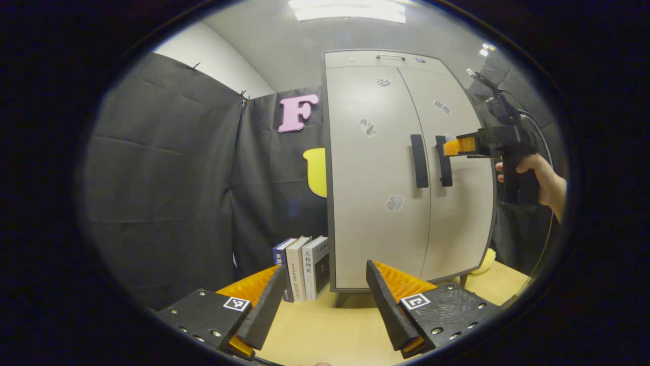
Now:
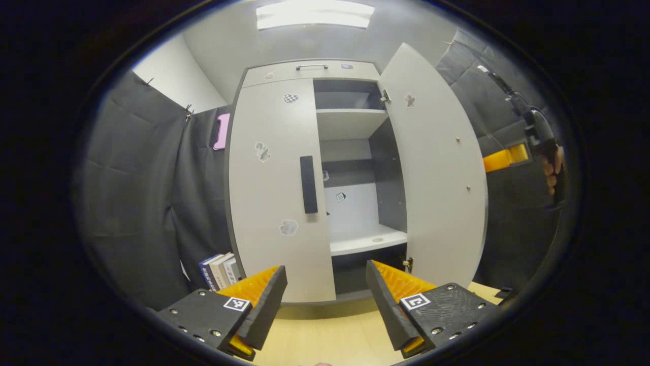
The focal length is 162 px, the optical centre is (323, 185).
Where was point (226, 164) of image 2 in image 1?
[325, 140]
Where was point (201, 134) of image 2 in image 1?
[262, 117]
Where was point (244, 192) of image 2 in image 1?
[350, 167]
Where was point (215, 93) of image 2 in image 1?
[263, 82]
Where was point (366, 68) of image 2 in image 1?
[436, 63]
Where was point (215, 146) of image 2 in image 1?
[281, 129]
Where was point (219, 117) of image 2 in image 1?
[281, 101]
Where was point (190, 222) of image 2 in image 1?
[249, 205]
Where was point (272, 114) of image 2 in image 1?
[370, 95]
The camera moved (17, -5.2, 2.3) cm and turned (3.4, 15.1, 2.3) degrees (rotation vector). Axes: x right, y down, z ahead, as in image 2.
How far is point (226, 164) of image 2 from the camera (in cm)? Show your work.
Same point in image 1: (325, 140)
Lens distortion: too large to triangulate
Depth by eye ≈ 40.8 cm
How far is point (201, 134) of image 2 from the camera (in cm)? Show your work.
Same point in image 1: (262, 117)
Lens distortion: too large to triangulate
Depth by eye ≈ 86.9 cm
